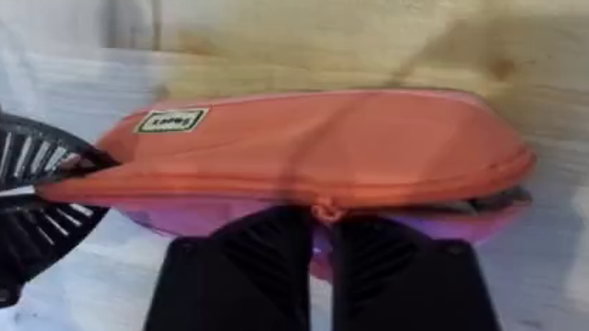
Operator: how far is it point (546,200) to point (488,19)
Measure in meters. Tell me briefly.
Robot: Somewhere around 0.095 meters.
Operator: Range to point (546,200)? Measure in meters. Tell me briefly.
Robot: About 0.252 meters from the camera.
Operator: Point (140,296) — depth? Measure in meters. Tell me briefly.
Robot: It's roughly 0.347 meters from the lens.
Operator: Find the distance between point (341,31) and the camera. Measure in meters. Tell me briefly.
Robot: Maybe 0.276 meters.
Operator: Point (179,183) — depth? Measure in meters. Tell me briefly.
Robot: Roughly 0.215 meters from the viewpoint.
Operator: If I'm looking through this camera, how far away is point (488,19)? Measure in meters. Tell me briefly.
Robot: Maybe 0.250 meters.
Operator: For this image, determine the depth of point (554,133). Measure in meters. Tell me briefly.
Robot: It's about 0.246 meters away.
